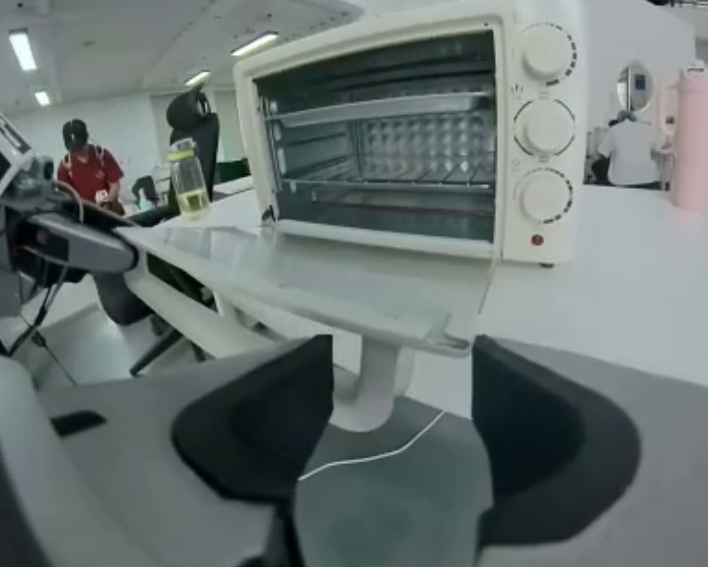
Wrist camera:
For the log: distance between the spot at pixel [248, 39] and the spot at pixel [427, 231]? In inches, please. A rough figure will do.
203 inches
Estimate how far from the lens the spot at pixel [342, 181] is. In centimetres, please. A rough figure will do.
51 centimetres
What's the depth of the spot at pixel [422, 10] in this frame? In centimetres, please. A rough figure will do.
16 centimetres
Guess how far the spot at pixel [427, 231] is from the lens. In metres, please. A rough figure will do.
0.32 metres
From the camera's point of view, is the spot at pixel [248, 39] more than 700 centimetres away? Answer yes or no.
no
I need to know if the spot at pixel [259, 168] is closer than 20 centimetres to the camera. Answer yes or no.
no
